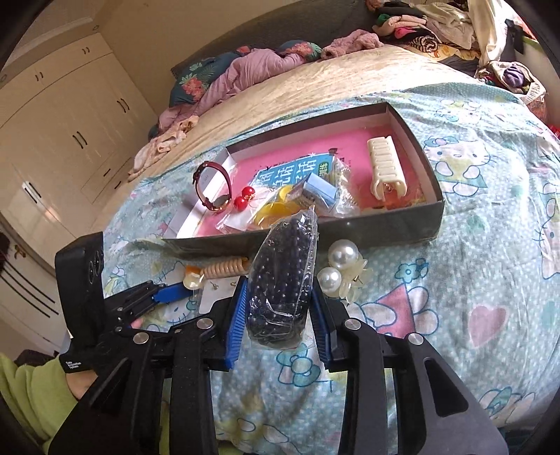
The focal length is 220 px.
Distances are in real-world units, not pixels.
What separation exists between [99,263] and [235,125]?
0.58 m

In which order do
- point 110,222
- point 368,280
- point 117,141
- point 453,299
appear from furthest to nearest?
1. point 117,141
2. point 110,222
3. point 368,280
4. point 453,299

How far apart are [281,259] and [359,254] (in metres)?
0.07

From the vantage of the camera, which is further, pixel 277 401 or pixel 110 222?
pixel 110 222

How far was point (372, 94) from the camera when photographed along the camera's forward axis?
0.36m

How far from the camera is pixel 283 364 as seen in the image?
142 millimetres

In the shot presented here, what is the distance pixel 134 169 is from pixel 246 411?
1285 millimetres

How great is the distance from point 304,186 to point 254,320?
10.9 centimetres

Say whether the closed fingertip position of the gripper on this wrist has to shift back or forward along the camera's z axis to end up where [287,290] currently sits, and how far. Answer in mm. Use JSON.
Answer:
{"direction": "back", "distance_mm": 24}

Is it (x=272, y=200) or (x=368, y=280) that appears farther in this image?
(x=272, y=200)

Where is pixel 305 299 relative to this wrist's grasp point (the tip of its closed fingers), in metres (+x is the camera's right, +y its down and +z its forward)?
(0.012, -0.001, -0.024)

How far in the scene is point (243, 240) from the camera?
0.19m

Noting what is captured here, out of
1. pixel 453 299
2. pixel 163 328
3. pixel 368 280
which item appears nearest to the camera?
pixel 453 299

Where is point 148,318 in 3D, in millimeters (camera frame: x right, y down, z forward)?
(-172, 118, 230)

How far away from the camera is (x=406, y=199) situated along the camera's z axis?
17.2cm

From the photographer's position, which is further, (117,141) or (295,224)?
(117,141)

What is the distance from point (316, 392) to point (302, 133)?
339mm

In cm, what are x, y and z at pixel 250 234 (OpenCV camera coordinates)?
(-2.4, 0.4, 18.1)

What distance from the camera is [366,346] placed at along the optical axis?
0.201ft

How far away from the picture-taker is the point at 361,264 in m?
0.14

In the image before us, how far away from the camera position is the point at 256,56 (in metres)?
1.12

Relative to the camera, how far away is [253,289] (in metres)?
0.11

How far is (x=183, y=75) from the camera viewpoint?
1130mm

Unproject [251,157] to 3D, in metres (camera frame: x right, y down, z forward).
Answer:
(-0.049, -0.132, 0.374)

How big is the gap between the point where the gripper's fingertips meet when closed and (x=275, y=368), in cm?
7.2

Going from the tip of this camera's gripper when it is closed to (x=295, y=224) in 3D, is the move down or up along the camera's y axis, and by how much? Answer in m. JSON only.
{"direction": "up", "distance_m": 0.039}

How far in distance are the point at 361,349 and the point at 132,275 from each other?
37.4 cm
